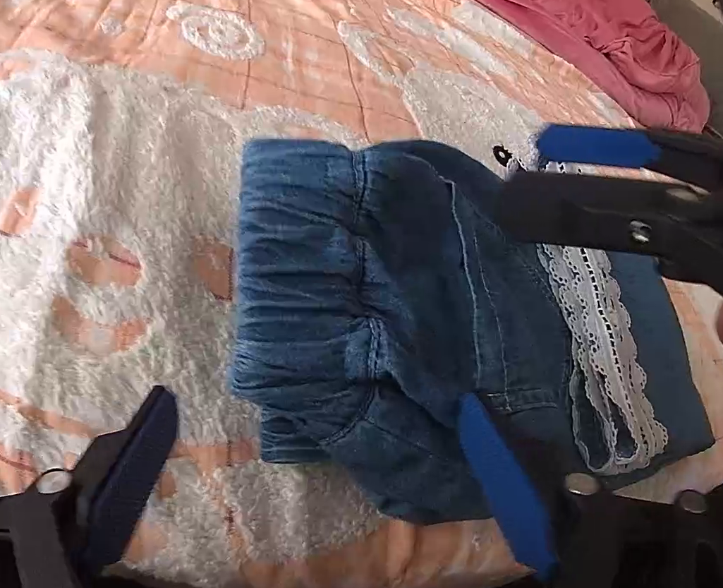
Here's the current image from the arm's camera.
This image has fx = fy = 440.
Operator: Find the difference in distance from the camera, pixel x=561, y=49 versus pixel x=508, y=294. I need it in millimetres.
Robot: roughly 564mm
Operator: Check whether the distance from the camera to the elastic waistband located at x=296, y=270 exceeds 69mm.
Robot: yes
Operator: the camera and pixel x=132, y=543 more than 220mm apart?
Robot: no
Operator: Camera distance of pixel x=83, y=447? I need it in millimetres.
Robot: roughly 107mm
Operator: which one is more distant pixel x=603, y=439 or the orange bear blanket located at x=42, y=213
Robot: pixel x=603, y=439
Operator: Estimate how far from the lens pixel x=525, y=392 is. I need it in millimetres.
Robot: roughly 143mm
